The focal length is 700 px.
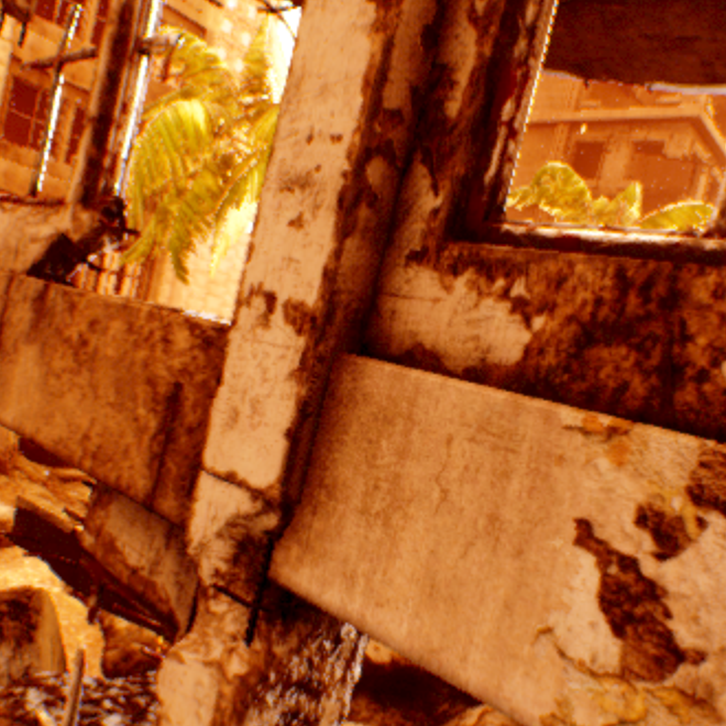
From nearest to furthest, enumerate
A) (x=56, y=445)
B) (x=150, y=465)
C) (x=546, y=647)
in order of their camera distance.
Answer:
(x=546, y=647) → (x=150, y=465) → (x=56, y=445)

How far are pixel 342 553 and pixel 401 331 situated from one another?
62 cm

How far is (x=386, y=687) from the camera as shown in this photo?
683 centimetres

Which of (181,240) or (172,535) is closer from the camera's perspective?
(172,535)

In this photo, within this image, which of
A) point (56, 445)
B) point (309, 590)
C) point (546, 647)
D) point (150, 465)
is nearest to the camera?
point (546, 647)

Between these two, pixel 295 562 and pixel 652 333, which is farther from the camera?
pixel 295 562

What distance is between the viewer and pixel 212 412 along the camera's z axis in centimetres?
219

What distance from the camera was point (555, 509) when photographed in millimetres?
1459

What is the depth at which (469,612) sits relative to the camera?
1.56 meters

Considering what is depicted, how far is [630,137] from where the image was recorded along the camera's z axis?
25964 mm

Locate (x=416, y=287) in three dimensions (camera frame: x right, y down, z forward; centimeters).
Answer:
(16, -20, 195)

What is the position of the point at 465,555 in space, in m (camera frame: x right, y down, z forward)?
(0.24, 0.45, 1.59)

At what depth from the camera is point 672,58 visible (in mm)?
4973

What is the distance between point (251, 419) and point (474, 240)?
81 cm

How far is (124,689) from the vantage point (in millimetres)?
3602

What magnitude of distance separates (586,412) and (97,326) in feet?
6.83

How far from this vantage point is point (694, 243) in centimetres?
152

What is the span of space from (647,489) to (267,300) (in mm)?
1206

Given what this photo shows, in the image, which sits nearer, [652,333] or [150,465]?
[652,333]

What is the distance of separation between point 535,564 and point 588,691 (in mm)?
272

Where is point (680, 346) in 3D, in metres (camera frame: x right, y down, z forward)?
(0.68, -0.03, 1.46)

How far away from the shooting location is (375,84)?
193 centimetres

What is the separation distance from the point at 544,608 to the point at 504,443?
37cm
